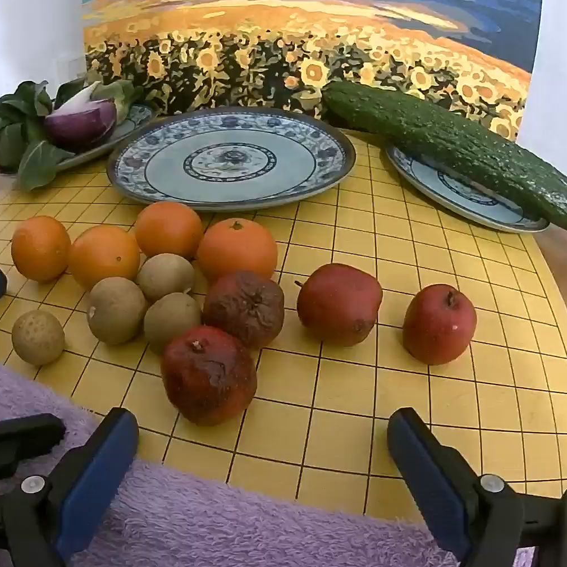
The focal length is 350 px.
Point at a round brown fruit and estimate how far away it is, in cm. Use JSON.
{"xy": [207, 368], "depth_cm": 10.0}
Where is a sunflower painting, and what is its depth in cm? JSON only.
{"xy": [207, 23], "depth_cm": 25.0}
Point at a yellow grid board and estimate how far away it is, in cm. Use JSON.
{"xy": [516, 406], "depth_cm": 12.0}
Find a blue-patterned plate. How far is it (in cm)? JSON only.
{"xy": [223, 158], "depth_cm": 23.6}
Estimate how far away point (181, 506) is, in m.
0.094
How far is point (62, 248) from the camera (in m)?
0.154
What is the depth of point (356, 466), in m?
0.110
